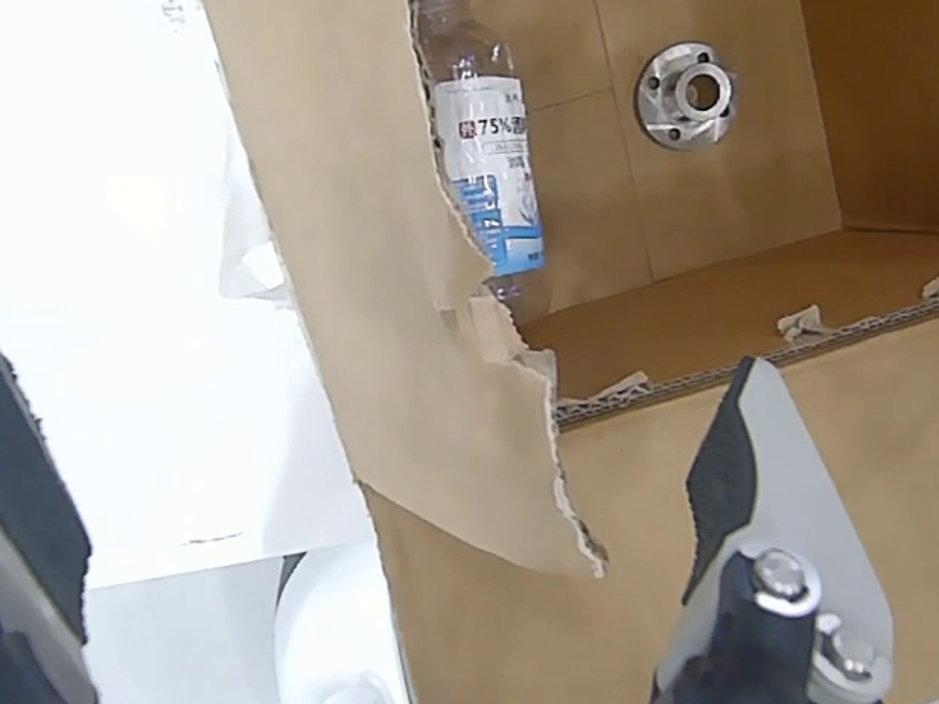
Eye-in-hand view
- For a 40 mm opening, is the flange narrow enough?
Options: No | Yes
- No
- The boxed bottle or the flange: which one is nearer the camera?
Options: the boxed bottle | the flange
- the boxed bottle
